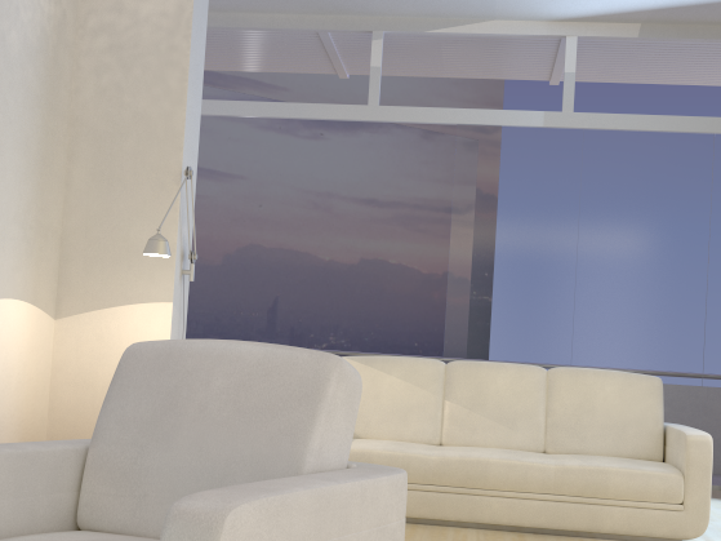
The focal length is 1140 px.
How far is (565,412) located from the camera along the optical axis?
6401 mm

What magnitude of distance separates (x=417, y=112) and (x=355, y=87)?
6576 millimetres

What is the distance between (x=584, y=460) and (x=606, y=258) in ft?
11.0

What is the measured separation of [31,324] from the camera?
20.9ft

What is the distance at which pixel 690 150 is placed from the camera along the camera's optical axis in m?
9.01

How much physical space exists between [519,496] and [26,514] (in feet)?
11.8

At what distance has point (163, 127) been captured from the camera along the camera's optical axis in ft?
22.1

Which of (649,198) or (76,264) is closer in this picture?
(76,264)

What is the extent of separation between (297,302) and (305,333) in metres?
0.41

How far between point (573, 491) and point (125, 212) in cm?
301

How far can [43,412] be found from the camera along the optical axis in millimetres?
6605

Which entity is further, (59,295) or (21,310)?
(59,295)

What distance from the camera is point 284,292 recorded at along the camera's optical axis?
47.4ft

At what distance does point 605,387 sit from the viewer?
21.1ft

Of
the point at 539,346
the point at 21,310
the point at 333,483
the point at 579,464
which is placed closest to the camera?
the point at 333,483

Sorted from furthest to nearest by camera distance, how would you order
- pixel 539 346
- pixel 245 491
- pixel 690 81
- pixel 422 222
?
pixel 422 222, pixel 690 81, pixel 539 346, pixel 245 491

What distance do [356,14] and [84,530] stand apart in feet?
23.2

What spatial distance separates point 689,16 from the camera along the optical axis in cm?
884

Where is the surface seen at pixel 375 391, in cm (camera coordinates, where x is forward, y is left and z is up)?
(652, -9, -69)

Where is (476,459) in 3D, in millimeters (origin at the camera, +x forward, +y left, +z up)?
(5856, -594, -966)

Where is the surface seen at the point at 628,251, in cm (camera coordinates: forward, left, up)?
(899, -209, 15)

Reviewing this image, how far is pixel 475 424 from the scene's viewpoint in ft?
21.0

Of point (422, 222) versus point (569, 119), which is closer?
point (569, 119)
